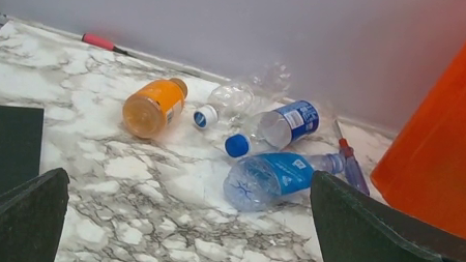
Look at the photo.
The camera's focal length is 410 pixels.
### What is the depth value of the orange bottle located at <154, 107>, in millimeters?
524 millimetres.

### I'm aiming for the orange bottle located at <154, 107>: left or right from here?
Left.

